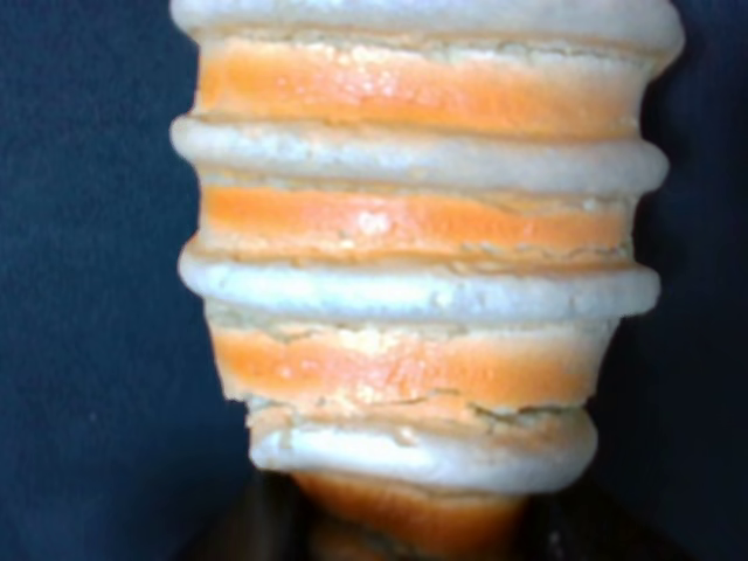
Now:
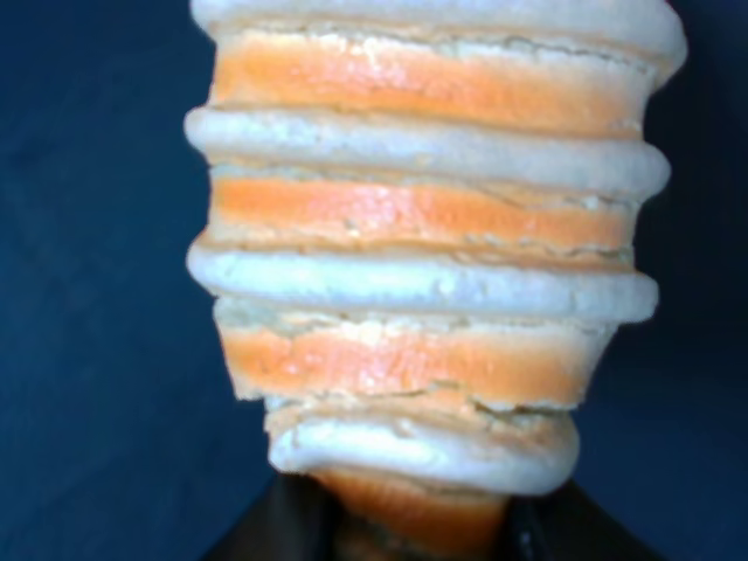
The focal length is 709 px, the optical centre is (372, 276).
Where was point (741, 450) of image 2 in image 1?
out of view
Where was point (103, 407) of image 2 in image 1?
out of view
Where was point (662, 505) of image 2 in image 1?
out of view
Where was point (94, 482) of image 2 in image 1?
out of view
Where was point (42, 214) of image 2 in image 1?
out of view
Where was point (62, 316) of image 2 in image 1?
out of view
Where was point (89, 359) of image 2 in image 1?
out of view
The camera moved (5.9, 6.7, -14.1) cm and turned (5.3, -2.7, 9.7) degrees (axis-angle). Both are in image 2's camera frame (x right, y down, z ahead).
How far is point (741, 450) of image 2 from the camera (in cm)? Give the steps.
Match in image 1: out of view, so can't triangulate
Estimated depth: about 27.4 cm
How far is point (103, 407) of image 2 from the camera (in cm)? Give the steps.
Match in image 1: out of view, so can't triangulate
Estimated depth: about 28.3 cm
